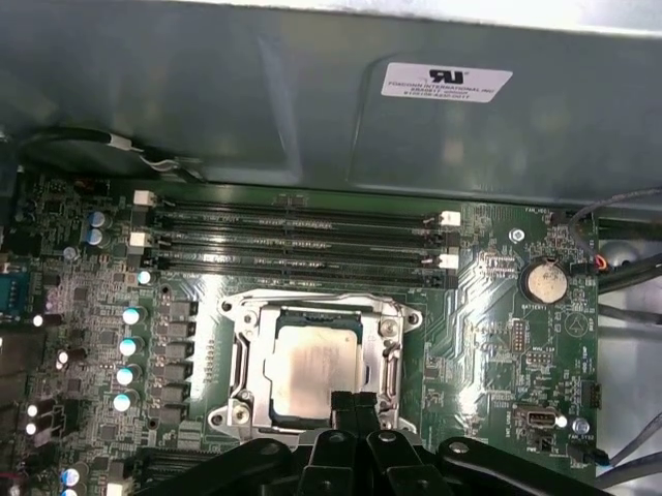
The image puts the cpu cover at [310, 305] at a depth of 20.5 cm.
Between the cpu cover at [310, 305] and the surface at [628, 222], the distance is 18.3 cm.
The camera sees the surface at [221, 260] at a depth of 20.8 cm.
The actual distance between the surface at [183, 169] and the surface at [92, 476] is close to 15.7 cm.
